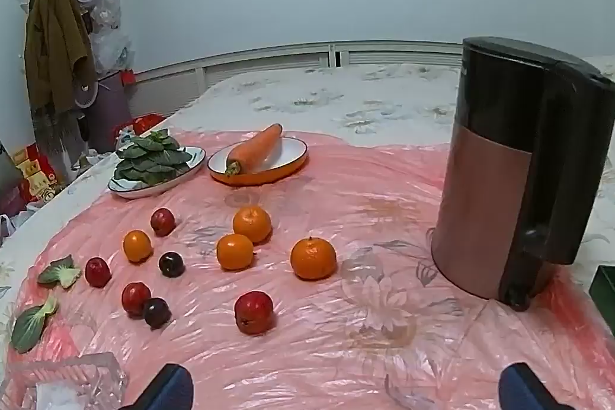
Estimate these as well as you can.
> If you read the image row by row starting at the top edge, which of the carrot or the red apple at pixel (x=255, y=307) comes up first?
the carrot
> Is it correct to say that the red apple sits farther from the camera than the carrot?
no
> With one ping from a sonar on the camera, would it pick up the echo off the carrot before the one off the orange at pixel (x=311, y=256)?
no
